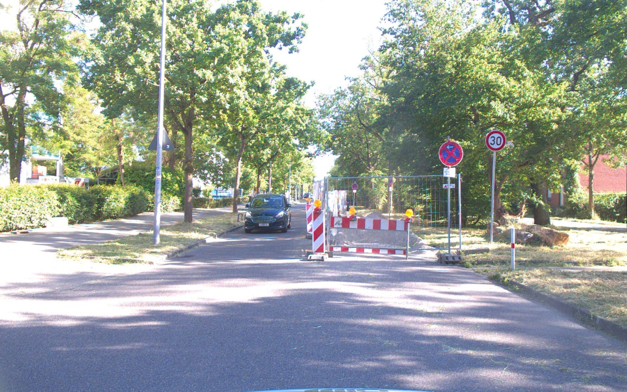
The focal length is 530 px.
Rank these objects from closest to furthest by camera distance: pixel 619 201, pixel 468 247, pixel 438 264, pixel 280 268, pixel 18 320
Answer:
1. pixel 18 320
2. pixel 280 268
3. pixel 438 264
4. pixel 468 247
5. pixel 619 201

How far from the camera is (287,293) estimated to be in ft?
27.5

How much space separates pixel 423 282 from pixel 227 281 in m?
3.61

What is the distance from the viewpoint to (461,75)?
2421cm

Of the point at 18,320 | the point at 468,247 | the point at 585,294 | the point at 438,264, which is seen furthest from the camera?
the point at 468,247

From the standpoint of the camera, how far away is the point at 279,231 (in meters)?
23.7

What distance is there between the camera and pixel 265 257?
44.4 ft

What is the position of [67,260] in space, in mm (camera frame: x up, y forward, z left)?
(-1493, 12223, 5817)

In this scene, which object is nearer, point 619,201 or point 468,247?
point 468,247

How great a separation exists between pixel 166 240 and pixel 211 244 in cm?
160

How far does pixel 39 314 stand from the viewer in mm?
7155

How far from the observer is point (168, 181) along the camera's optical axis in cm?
3744

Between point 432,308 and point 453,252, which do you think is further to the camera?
point 453,252

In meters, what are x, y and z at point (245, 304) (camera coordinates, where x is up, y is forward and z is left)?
(-1.51, 7.48, 1.04)

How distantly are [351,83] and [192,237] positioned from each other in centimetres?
2759

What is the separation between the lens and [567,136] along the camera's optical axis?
789 inches

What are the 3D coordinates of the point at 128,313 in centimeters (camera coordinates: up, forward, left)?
(-156, 712, 257)

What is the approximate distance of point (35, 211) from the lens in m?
18.8

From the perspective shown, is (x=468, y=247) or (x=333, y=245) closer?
(x=468, y=247)

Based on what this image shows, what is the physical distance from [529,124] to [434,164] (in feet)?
18.0

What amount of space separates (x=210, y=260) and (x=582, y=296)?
8610mm

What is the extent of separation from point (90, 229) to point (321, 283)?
14.3 m

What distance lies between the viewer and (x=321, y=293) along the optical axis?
8.44 m
